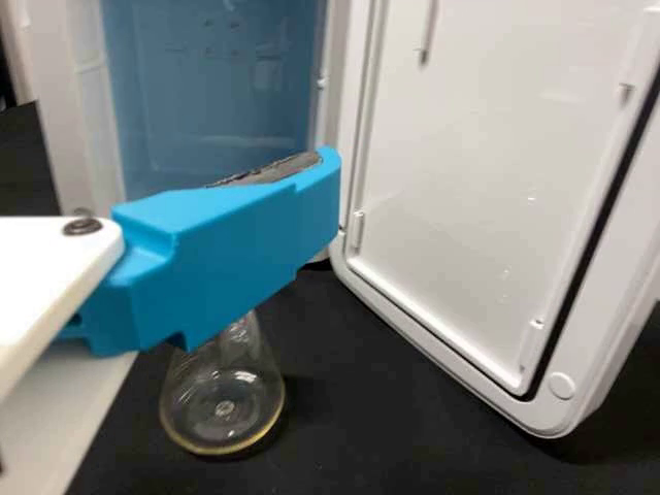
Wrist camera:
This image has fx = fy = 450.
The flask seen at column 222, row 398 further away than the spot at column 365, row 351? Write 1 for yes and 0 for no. 0
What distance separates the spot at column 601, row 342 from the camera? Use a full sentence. The spot at column 601, row 342 has a depth from the camera of 248 millimetres.
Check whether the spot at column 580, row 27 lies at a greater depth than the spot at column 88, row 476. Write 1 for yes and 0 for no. 0
